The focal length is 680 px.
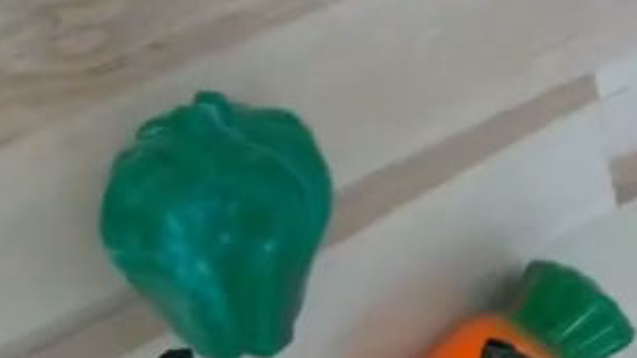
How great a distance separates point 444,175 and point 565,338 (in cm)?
5.3

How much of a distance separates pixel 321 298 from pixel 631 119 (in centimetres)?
10.8

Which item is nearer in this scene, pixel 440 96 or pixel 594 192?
pixel 440 96

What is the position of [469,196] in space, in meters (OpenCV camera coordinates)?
(0.042, 0.006, 0.196)

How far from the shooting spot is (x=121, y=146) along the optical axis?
6.25 inches

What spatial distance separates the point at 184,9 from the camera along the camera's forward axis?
15.9 cm

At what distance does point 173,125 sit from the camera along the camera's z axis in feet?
0.449

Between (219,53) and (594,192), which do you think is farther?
(594,192)

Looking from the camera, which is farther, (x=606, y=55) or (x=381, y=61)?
(x=606, y=55)

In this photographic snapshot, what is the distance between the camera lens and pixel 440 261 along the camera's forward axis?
7.72 inches

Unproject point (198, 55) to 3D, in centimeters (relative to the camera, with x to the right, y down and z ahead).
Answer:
(-2.9, -2.9, 16.2)

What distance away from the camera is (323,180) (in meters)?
0.138

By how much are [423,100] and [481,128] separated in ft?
0.066

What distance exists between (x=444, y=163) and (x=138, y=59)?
8.6 cm

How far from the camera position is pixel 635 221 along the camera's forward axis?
21.9 cm

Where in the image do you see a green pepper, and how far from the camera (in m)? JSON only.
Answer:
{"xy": [215, 223], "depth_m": 0.126}

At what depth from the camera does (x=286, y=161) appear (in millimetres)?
134

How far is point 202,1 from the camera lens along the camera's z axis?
160mm
